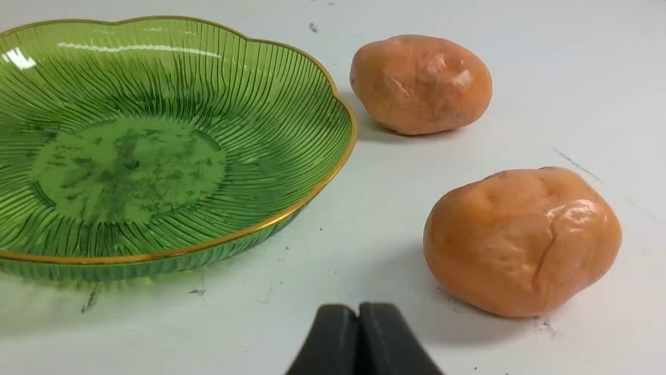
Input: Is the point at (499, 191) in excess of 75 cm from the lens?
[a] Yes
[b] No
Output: b
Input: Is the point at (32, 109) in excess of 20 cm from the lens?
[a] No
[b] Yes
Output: b
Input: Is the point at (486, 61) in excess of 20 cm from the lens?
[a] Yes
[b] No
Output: a
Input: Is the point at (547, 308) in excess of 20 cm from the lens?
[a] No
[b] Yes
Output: b
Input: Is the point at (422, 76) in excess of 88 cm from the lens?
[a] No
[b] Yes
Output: a
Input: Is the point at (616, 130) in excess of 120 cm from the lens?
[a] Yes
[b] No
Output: b
